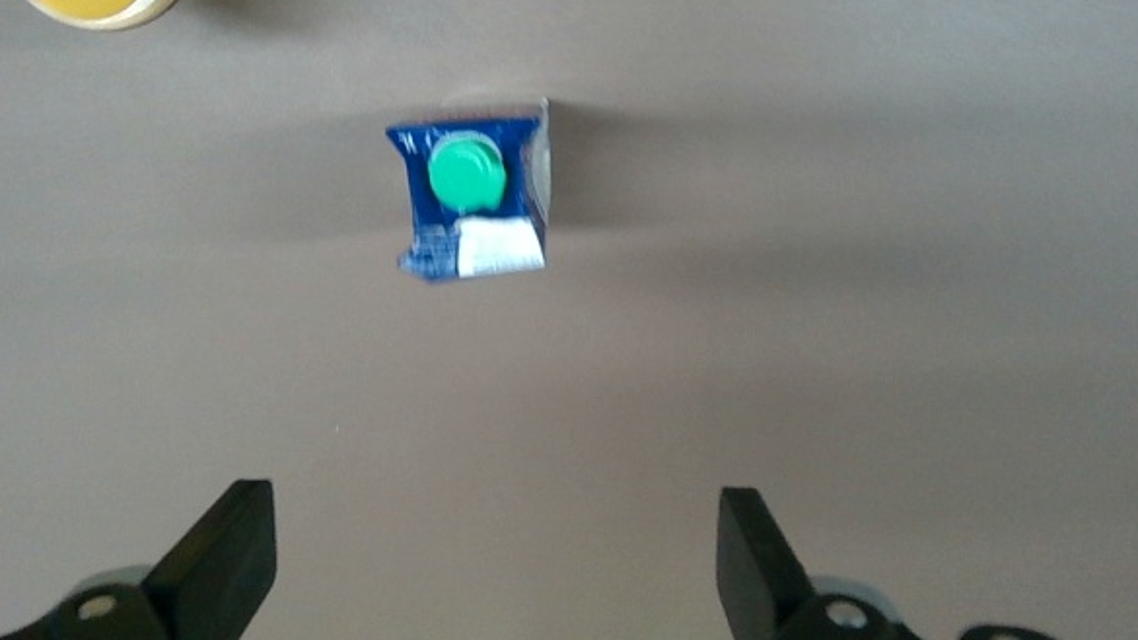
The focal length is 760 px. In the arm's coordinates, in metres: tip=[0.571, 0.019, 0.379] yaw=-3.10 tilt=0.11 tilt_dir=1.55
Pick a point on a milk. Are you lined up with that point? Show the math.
Milk: at (473, 191)
Going straight down, the gripper lands at: (534, 225)
Gap right in the image ≈ -0.022 m
Gap up in the image ≈ 0.052 m
Image right, in the arm's axes = (cos(yaw), sin(yaw)) = (cos(-3.10), sin(-3.10)) = (-0.999, -0.042)
Image up, in the arm's axes = (-sin(yaw), cos(yaw)) = (0.042, -0.999)
Move = gap right × image right + gap up × image up = -0.022 × (-0.999, -0.042) + 0.052 × (0.042, -0.999) = (0.024, -0.051) m
New position = tip + move = (0.571, 0.019) + (0.024, -0.051) = (0.595, -0.032) m
Length of the move = √(0.024² + (-0.051)²) = 0.056 m
Lined up (within 0.02 m)? 0.056 ≥ 0.02, so no
